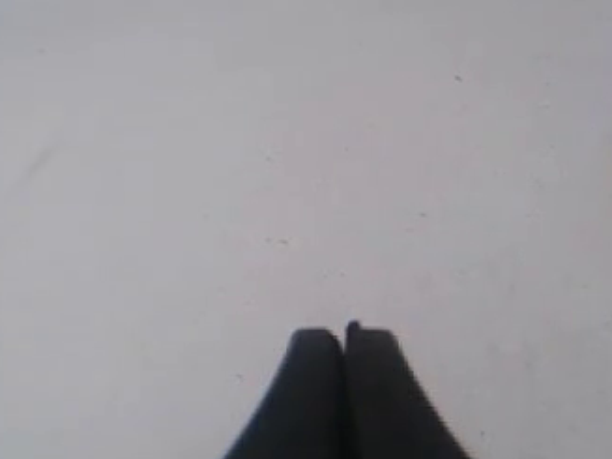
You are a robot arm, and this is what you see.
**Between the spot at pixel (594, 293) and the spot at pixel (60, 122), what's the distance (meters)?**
0.271 metres

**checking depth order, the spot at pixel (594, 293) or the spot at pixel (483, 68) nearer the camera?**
the spot at pixel (594, 293)

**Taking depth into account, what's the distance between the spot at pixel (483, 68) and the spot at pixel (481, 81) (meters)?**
0.014 metres

